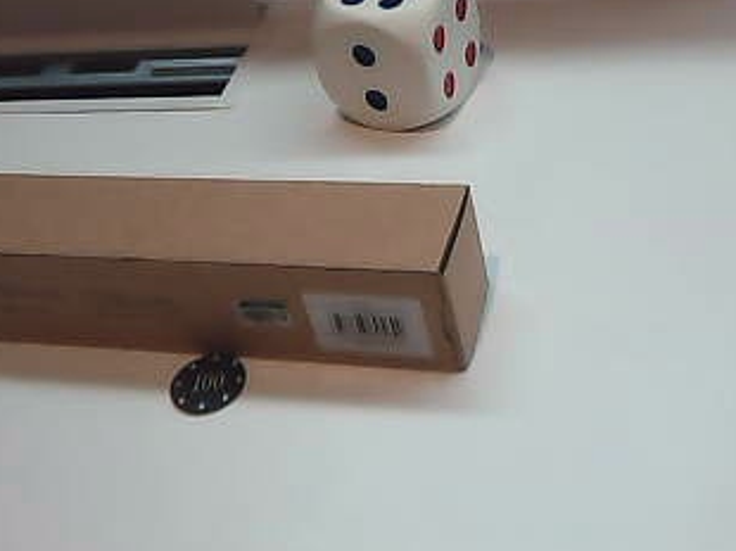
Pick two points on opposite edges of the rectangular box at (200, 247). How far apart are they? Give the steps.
Real size ≈ 8.7 cm
Endpoints: (196, 349), (203, 181)
Size in the image = √((203 − 196)² + (349 − 181)²) = 168 px
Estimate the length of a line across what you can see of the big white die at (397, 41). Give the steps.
Real size ≈ 10.6 cm
Endpoints: (314, 41), (480, 41)
Size in the image = 480 − 314 = 166 px
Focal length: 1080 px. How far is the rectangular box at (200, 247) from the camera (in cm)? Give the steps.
Distance from the camera = focal length × real size / size in the image = 1080 × 8.7 / 168 = 55.9 cm
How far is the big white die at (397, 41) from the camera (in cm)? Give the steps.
Distance from the camera = focal length × real size / size in the image = 1080 × 10.6 / 166 = 69.0 cm
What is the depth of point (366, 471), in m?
0.495
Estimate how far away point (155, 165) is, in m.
0.703
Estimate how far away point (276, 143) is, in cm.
69.8
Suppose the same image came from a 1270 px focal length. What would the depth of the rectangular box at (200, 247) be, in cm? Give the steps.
Distance from the camera = focal length × real size / size in the image = 1270 × 8.7 / 168 = 65.8 cm
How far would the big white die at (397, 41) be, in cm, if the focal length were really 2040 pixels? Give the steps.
Distance from the camera = focal length × real size / size in the image = 2040 × 10.6 / 166 = 130.3 cm
